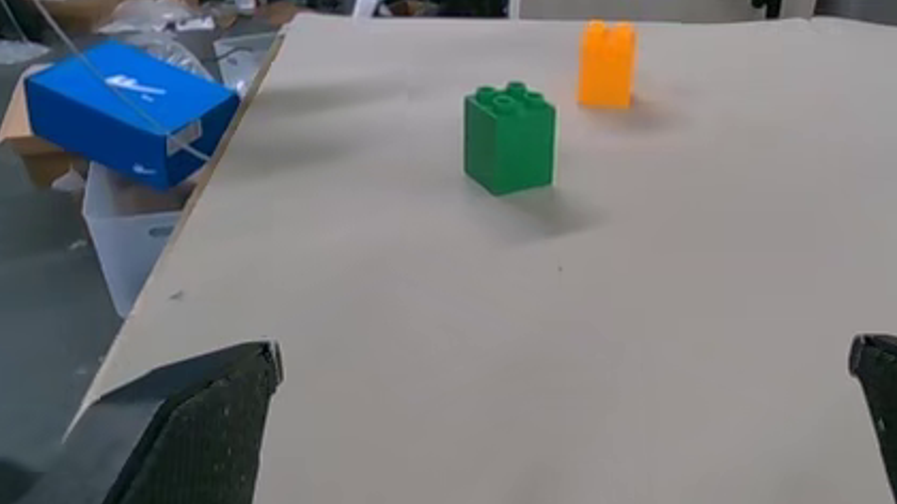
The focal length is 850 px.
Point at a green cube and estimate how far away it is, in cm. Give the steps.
Position in the image: (509, 124)
Endpoints: (509, 84), (509, 193)
Size in the image = 193 - 84 = 109 px
Actual size ~ 5.0 cm
Distance from the camera = focal length * actual size / size in the image = 850 * 5.0 / 109 = 39.0 cm
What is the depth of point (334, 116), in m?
0.476
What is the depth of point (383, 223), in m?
0.376
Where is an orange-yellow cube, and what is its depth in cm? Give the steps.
Position in the image: (609, 45)
Endpoints: (604, 105), (610, 28)
Size in the image = sqrt((610 - 604)**2 + (105 - 28)**2) = 77 px
Actual size ~ 4.3 cm
Distance from the camera = focal length * actual size / size in the image = 850 * 4.3 / 77 = 47.5 cm
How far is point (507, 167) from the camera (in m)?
0.392
